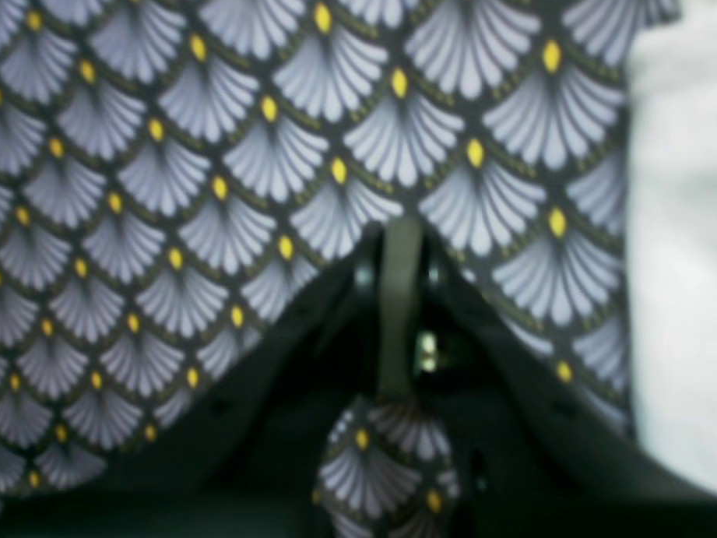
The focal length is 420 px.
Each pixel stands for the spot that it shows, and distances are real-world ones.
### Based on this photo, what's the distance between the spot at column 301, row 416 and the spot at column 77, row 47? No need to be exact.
14 cm

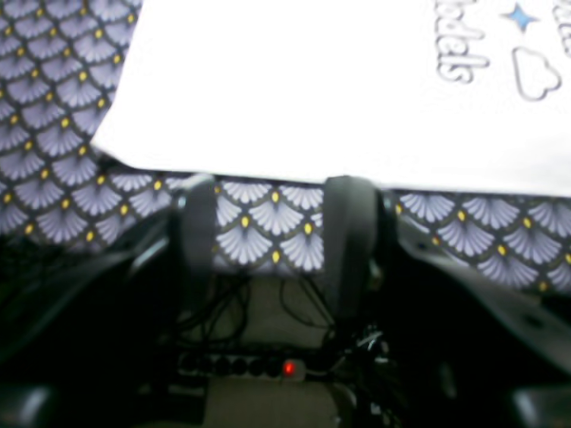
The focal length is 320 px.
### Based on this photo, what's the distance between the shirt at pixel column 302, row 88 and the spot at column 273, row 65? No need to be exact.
3 cm

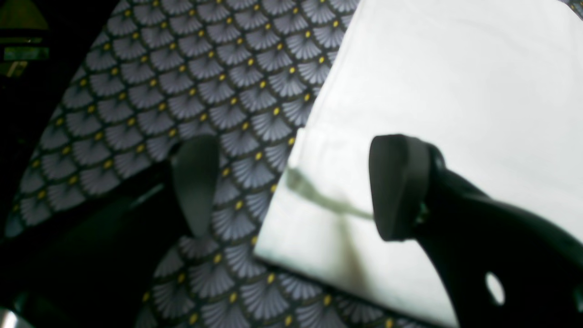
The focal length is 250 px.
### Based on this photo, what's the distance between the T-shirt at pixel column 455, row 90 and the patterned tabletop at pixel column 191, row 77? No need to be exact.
22 cm

